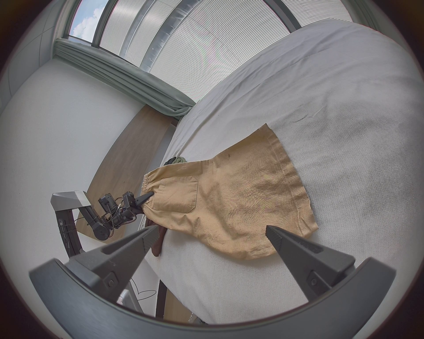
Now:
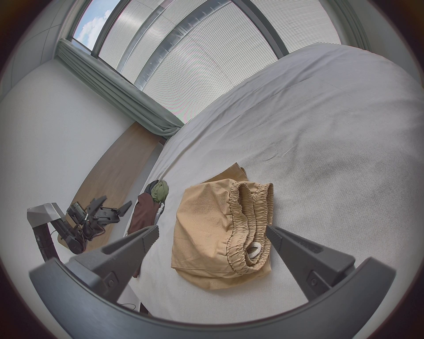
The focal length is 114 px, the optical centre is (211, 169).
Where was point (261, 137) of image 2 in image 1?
[287, 101]
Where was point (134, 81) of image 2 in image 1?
[139, 66]
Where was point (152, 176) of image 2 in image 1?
[169, 154]
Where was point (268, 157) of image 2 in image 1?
[299, 118]
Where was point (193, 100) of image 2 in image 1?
[203, 77]
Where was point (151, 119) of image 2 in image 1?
[161, 100]
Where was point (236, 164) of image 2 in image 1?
[265, 125]
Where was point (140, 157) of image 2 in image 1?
[153, 139]
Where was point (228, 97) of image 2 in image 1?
[242, 70]
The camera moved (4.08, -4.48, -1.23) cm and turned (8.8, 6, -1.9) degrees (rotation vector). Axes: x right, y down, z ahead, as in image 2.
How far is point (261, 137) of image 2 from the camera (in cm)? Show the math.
Match in image 1: (287, 101)
Lens distortion: too large to triangulate
Depth: about 29.8 cm
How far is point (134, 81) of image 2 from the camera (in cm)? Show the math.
Match in image 1: (139, 66)
Lens distortion: too large to triangulate
Depth: about 94.7 cm
